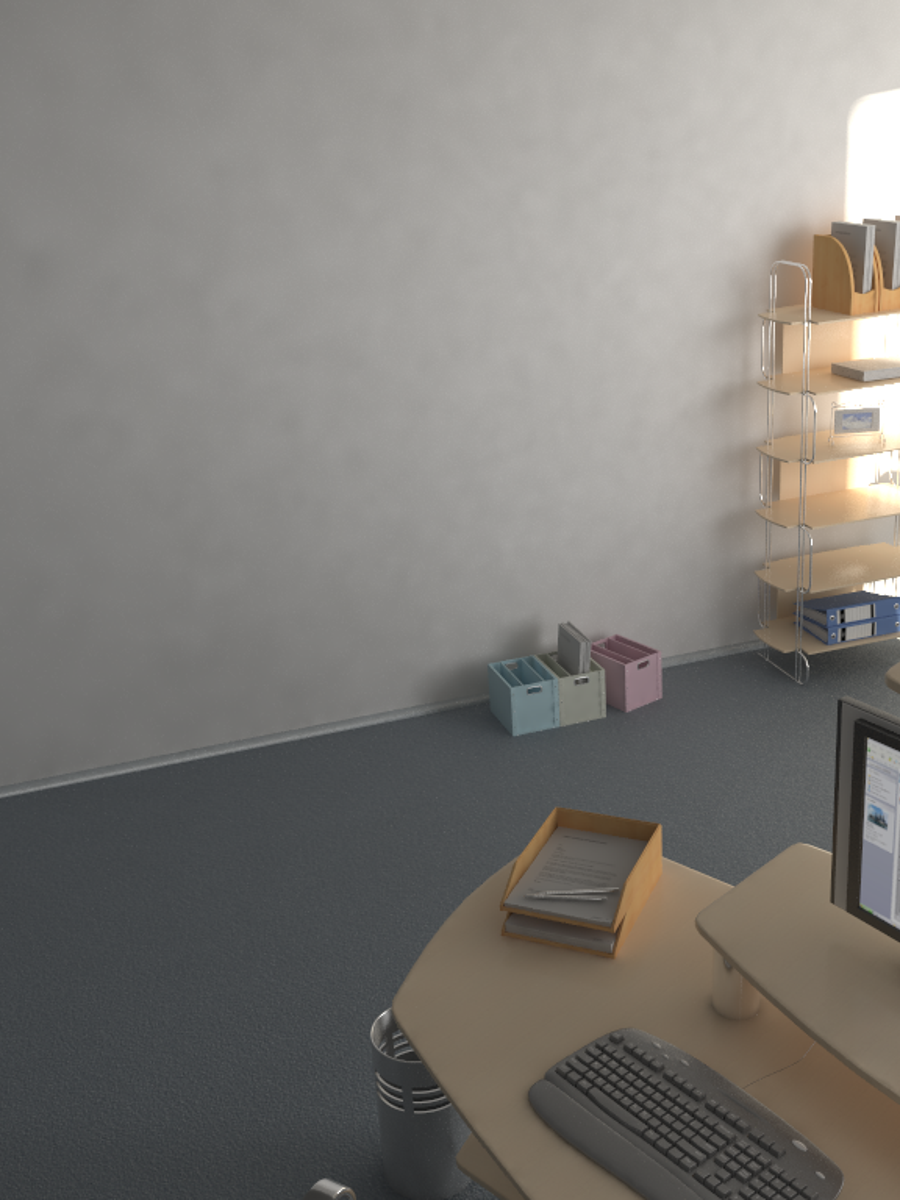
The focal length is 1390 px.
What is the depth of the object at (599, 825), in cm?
269.4
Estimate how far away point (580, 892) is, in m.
2.621
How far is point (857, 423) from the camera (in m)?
5.096
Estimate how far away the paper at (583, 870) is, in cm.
269.9
